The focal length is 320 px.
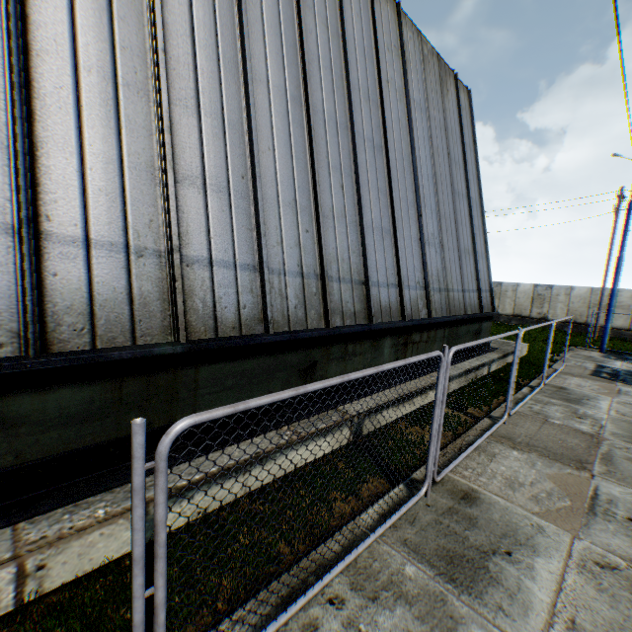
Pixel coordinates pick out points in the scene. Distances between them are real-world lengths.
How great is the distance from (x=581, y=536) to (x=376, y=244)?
6.19 meters

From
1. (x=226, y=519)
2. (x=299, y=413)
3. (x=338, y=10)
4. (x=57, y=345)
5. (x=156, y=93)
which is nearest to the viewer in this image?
(x=57, y=345)

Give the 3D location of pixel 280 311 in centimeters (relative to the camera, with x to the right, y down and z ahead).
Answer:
(-61, -8, 551)

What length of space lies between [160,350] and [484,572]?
4.42 meters

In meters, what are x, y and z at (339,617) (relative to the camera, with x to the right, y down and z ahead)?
(0.21, 2.72, 2.85)

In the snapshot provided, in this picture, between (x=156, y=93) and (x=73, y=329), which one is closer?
(x=73, y=329)

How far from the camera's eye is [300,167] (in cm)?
616

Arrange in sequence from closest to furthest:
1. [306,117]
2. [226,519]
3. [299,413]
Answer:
[226,519] < [299,413] < [306,117]

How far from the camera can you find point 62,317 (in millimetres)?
3428

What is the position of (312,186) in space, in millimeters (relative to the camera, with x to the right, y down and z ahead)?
(-69, -2608, 6348)

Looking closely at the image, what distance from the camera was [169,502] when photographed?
11.8 feet

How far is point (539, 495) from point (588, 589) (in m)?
1.56

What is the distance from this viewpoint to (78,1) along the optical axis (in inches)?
149

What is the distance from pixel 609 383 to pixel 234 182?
13.8 metres

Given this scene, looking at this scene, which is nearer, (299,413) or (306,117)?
(299,413)

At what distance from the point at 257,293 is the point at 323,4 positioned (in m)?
7.01

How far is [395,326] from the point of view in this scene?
760 centimetres

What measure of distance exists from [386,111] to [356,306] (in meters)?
5.75

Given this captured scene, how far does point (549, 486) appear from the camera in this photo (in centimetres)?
499

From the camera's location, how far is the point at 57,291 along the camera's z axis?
3.42 meters

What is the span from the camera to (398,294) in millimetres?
8250

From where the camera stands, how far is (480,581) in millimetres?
3301
